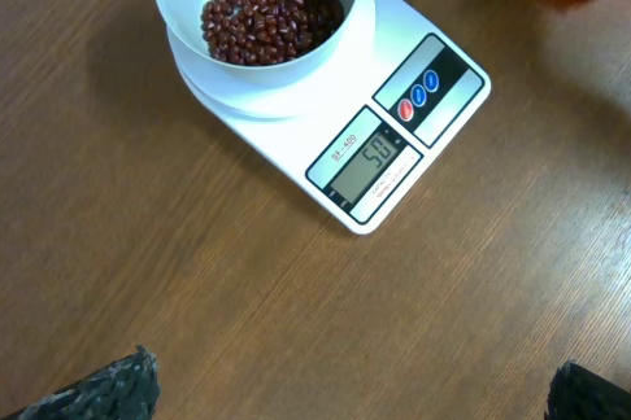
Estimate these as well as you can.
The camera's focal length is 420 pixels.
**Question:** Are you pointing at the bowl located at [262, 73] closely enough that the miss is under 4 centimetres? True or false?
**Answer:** false

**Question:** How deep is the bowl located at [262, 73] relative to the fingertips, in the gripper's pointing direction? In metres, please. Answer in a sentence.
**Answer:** The approach-axis offset between the TCP and the bowl located at [262, 73] is 0.19 metres.

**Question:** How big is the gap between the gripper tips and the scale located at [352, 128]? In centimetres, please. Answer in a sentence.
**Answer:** The scale located at [352, 128] lies roughly 23 centimetres from the fingertips.

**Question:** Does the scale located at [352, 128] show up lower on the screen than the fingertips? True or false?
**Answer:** False.

